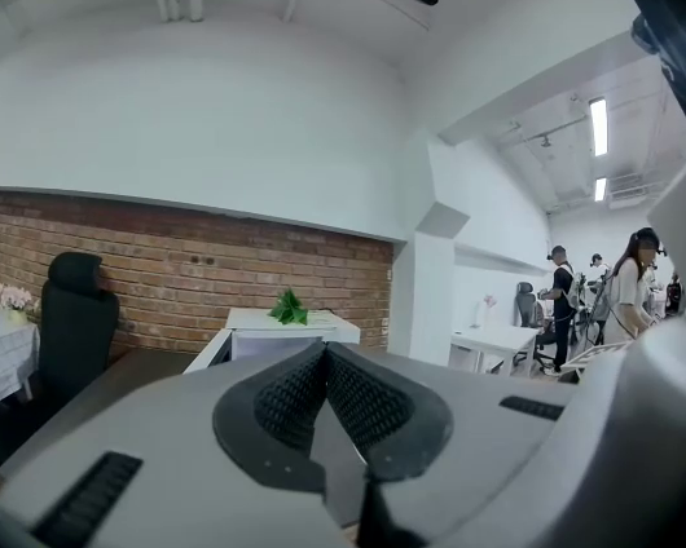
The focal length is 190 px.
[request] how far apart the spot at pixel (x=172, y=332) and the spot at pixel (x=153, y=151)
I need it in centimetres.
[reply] 81.1cm
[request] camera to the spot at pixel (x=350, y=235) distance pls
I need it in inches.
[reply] 44.2in
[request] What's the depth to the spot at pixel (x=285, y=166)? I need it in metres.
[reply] 0.801m
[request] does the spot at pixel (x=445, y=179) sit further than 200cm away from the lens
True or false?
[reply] false
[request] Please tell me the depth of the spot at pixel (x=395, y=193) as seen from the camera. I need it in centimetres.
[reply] 112.9cm
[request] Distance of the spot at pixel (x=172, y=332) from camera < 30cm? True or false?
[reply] false
